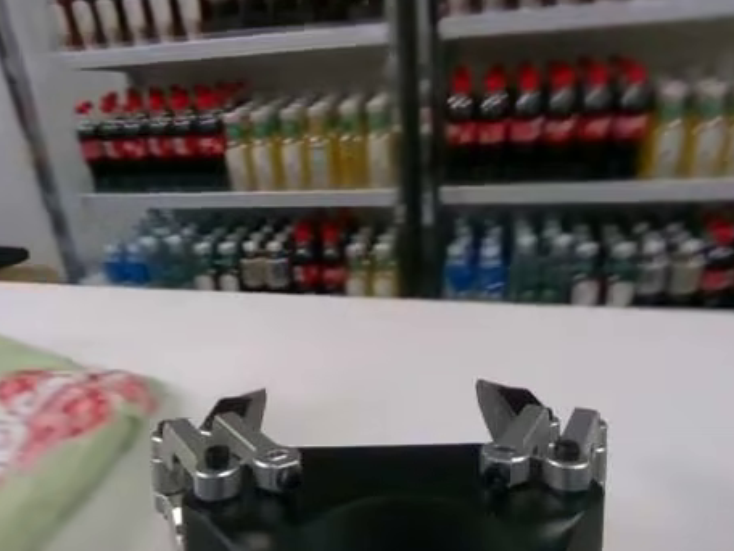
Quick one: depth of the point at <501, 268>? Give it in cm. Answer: Around 129.1 centimetres.
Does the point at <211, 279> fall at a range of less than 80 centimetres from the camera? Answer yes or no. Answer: no
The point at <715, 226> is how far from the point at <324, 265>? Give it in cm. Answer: ~91.9 centimetres
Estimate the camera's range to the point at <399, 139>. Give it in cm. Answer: The point at <399, 139> sits about 113.2 centimetres away.
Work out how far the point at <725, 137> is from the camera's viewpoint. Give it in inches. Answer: It's roughly 43.3 inches from the lens.
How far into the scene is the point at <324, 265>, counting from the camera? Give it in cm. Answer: Around 139.2 centimetres.
